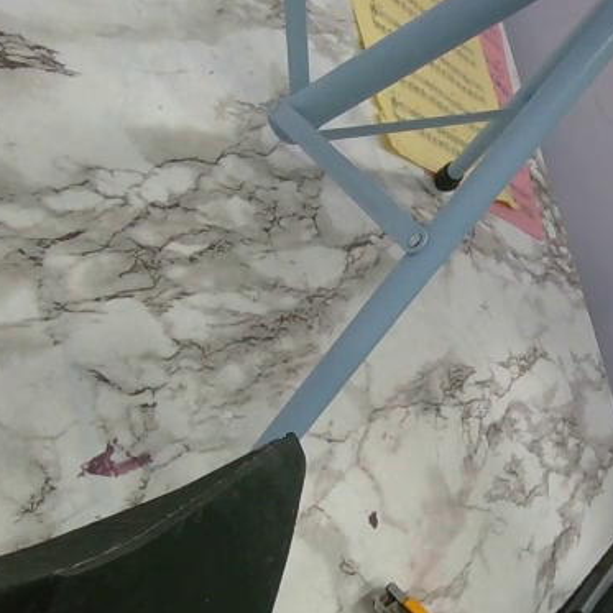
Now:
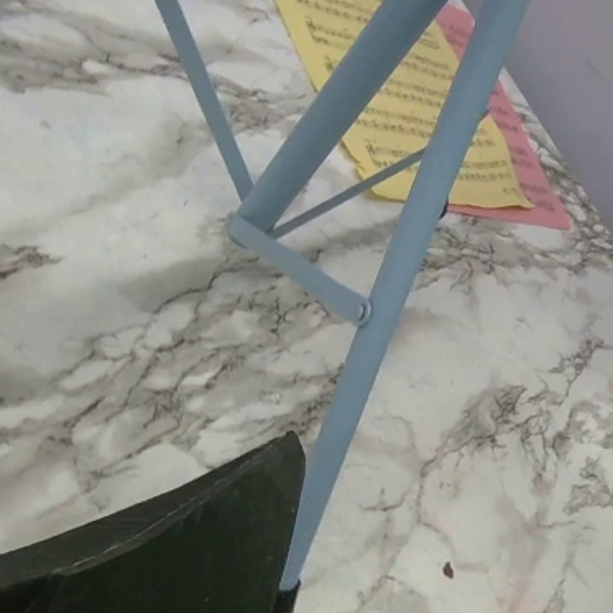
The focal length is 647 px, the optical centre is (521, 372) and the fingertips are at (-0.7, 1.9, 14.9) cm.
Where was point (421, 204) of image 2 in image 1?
[503, 159]
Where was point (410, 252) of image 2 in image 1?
[477, 199]
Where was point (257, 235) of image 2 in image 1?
[306, 130]
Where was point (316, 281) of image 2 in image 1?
[371, 195]
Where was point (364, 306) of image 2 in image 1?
[420, 235]
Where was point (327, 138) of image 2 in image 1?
[400, 67]
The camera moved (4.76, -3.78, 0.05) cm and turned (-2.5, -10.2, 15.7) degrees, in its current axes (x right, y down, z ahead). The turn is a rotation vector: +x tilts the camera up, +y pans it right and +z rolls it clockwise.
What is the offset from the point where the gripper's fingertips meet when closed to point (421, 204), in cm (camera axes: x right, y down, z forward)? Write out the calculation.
In image 1: (503, 159)
Lens distortion: small
With the camera's turn undone = (503, 159) rotated by (2.5, 10.2, -15.7) degrees = (556, 124)
Disparity in x = 556 - 421 = 135 px
Pixels from centre = 556 - 521 = 35 px
Depth = (focal length · move right - pixels from centre · move ahead) / disparity = (647 · 4.76 - 35 · 0.05) / 135 = (3079.72 - 1.75) / 135 = 3077.97 / 135 = 22.8 cm
Right of the camera = (x - centre x) · depth / focal length = (421 - 521) · 22.8 / 647 = -3.5 cm
Down from the camera = (y - centre y) · depth / focal length = (204 - 372) · 22.8 / 647 = -5.9 cm
From the fingertips = (right, down, depth) - fingertips = (-3.5, -5.9, 22.8) - (-0.7, 1.9, 14.9) = (-2.8, -7.8, 7.9) cm
Would the fingertips close on that exact spot? no
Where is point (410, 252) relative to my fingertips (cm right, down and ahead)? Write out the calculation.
In image 1: (477, 199)
Lens distortion: small
With the camera's turn undone = (477, 199) rotated by (2.5, 10.2, -15.7) degrees = (542, 172)
Disparity in x = 542 - 410 = 132 px
Pixels from centre = 542 - 521 = 21 px
Depth = (focal length · move right - pixels from centre · move ahead) / disparity = (647 · 4.76 - 21 · 0.05) / 132 = (3079.72 - 1.05) / 132 = 3078.67 / 132 = 23.3 cm
Right of the camera = (x - centre x) · depth / focal length = (410 - 521) · 23.3 / 647 = -4.0 cm
Down from the camera = (y - centre y) · depth / focal length = (252 - 372) · 23.3 / 647 = -4.3 cm
From the fingertips = (right, down, depth) - fingertips = (-4.0, -4.3, 23.3) - (-0.7, 1.9, 14.9) = (-3.3, -6.2, 8.4) cm
Would the fingertips close on that exact spot? no
